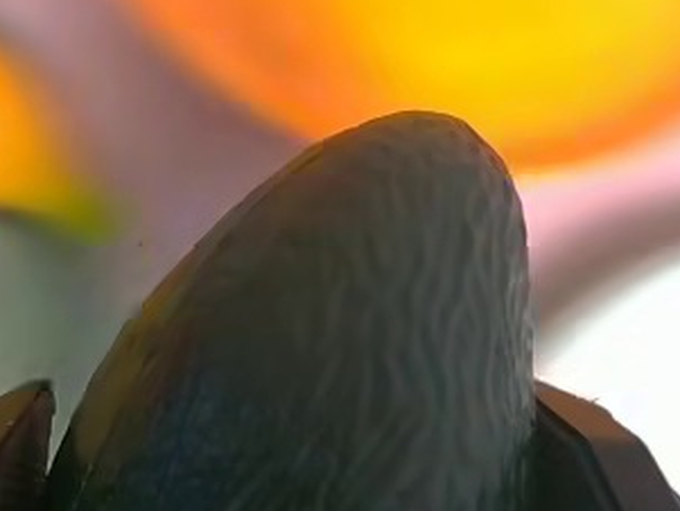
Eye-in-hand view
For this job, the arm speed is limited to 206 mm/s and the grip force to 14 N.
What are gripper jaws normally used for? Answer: Grasping and holding objects.
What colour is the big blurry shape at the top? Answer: It is yellow and orange.
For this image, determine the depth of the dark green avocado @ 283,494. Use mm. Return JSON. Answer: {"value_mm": 88}
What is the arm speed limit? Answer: The arm speed limit is 206 mm/s.
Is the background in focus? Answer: No, it is very blurry.
